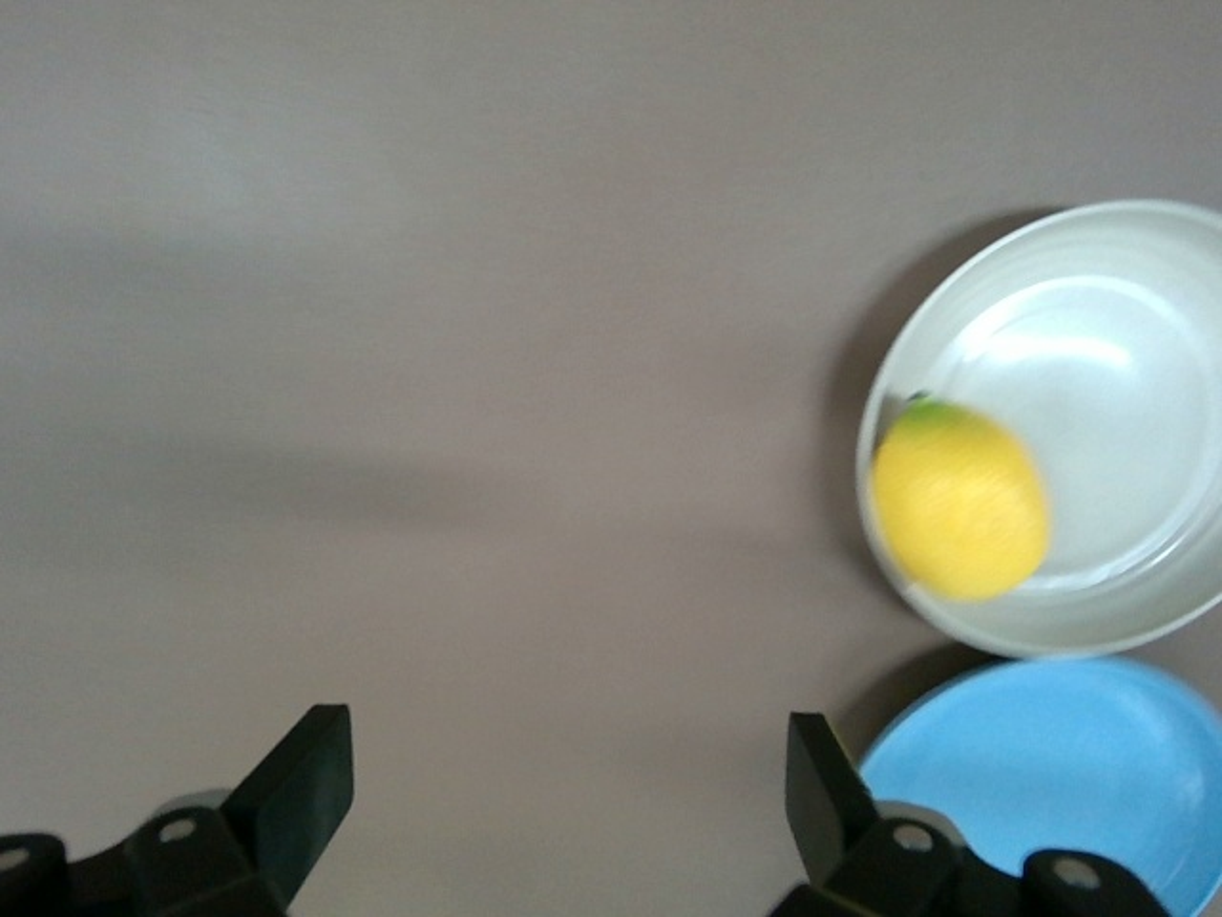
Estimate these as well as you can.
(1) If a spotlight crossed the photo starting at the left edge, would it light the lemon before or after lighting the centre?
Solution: after
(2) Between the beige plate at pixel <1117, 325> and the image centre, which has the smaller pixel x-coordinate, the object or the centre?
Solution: the centre
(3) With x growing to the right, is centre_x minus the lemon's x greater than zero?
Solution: no
